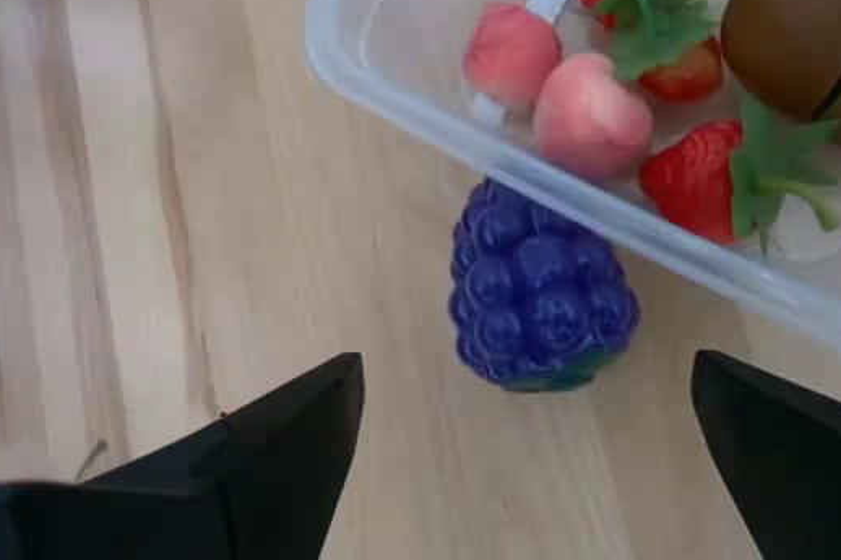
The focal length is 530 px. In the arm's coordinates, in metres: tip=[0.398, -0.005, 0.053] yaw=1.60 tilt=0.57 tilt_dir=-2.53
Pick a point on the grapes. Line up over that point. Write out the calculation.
Grapes: pixel (538, 297)
Spot straight below the gripper: (541, 369)
Error right in the image ≈ -0.001 m
Error up in the image ≈ 0.016 m
Image right, in the arm's axes = (cos(yaw), sin(yaw)) = (cos(1.60), sin(1.60)) = (-0.029, 1.000)
Image up, in the arm's axes = (-sin(yaw), cos(yaw)) = (-1.000, -0.029)
Move = error right * image right + error up * image up = -0.001 * (-0.029, 1.000) + 0.016 * (-1.000, -0.029) = (-0.016, -0.001) m
Goal = tip + move = (0.398, -0.005) + (-0.016, -0.001) = (0.382, -0.006) m
Length of the move = sqrt((-0.016)^2 + (-0.001)^2) = 0.016 m
Lined up before the move (within 0.02 m)? 0.016 < 0.02, so yes
